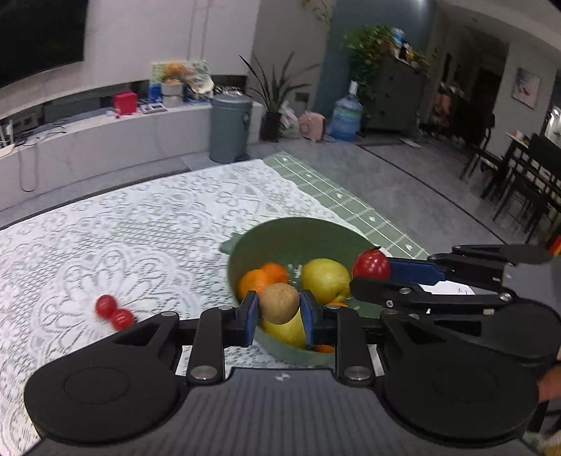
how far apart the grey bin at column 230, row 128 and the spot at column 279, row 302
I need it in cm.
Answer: 146.9 centimeters
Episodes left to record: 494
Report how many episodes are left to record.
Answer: 494 episodes
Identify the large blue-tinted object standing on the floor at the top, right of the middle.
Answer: It is a large water jug.
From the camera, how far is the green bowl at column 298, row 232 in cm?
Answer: 35.5 centimeters
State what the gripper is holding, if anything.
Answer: It is holding a small, round, light brown object between its fingertips.
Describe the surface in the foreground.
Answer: It is a white surface, like a tablecloth, with a grey lace-like pattern.
